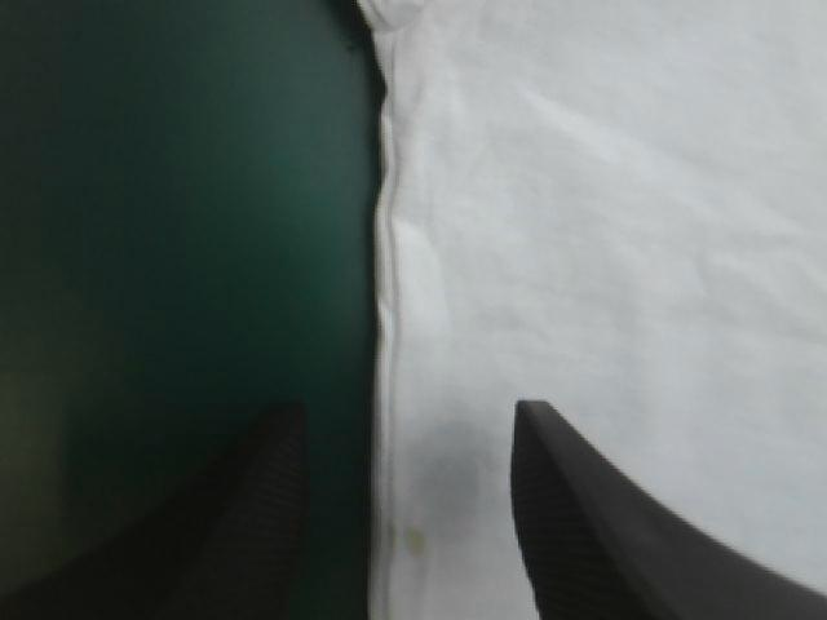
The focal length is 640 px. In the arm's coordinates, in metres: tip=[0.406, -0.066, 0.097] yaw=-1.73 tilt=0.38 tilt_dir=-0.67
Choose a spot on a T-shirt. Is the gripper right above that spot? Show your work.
T-shirt: pixel (607, 233)
Spot straight below the gripper: (404, 428)
Gap right in the picture ≈ 0.046 m
Gap up in the picture ≈ 0.039 m
Picture right, in the arm's axes = (cos(yaw), sin(yaw)) = (cos(-1.73), sin(-1.73)) = (-0.159, -0.987)
Picture up, in the arm's axes = (-sin(yaw), cos(yaw)) = (0.987, -0.159)
Move = gap right × picture right + gap up × picture up = 0.046 × (-0.159, -0.987) + 0.039 × (0.987, -0.159) = (0.031, -0.052) m
New position = tip + move = (0.406, -0.066) + (0.031, -0.052) = (0.437, -0.118) m
Distance to move = √(0.031² + (-0.052)²) = 0.061 m
Lined up (within 0.02 m)? 0.061 ≥ 0.02, so no
